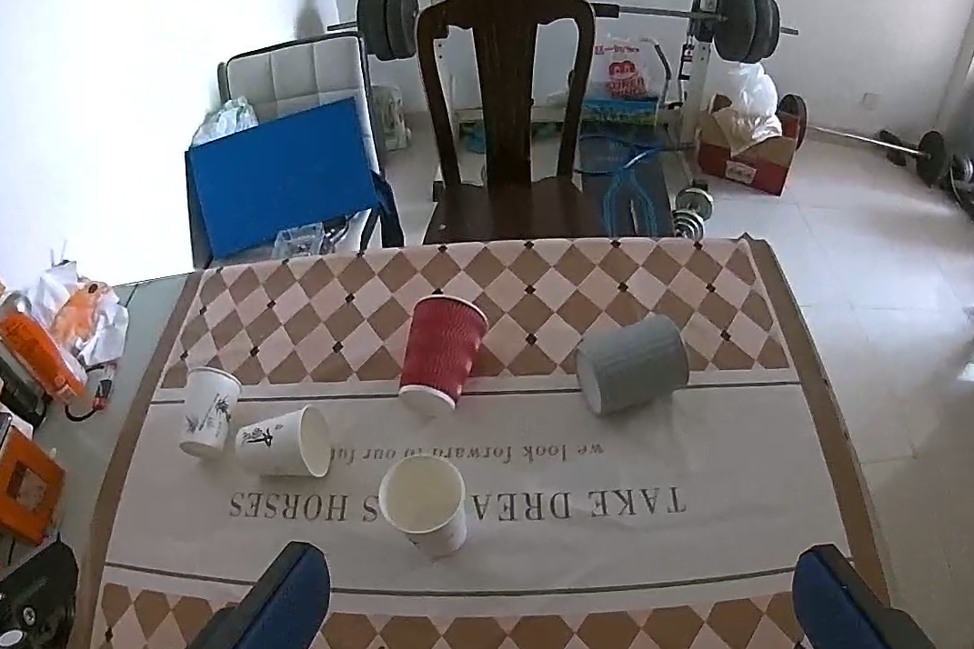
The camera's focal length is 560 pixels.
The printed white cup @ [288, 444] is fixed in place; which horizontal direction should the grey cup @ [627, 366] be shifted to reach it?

left

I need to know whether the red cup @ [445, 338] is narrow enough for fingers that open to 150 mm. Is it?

yes

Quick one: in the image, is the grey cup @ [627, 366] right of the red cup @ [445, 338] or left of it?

right

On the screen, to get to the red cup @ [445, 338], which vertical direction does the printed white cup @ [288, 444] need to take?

up

